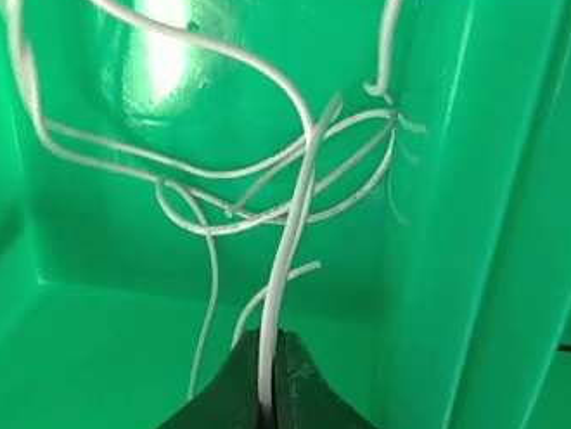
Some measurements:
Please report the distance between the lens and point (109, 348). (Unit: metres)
Around 0.175 metres.

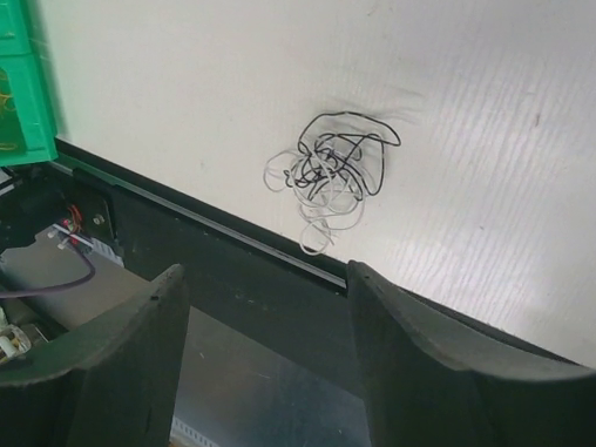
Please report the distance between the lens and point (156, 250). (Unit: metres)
Around 0.534 metres.

